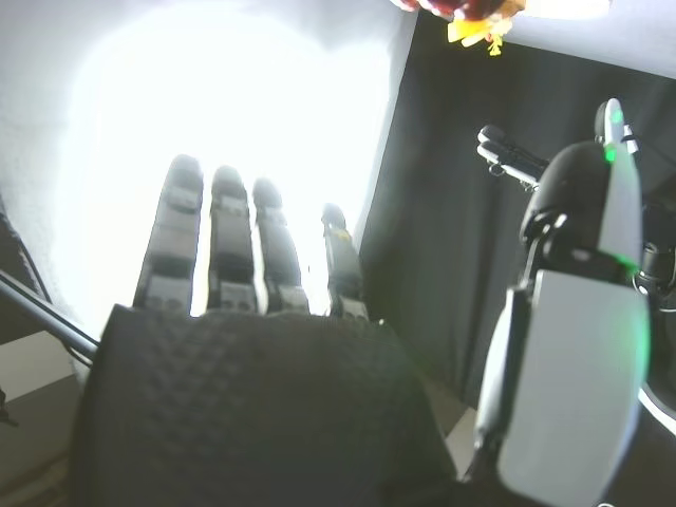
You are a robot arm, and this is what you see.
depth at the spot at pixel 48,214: 16.4 in.
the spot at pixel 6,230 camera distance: 15.7 in.
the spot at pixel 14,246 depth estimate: 16.1 in.
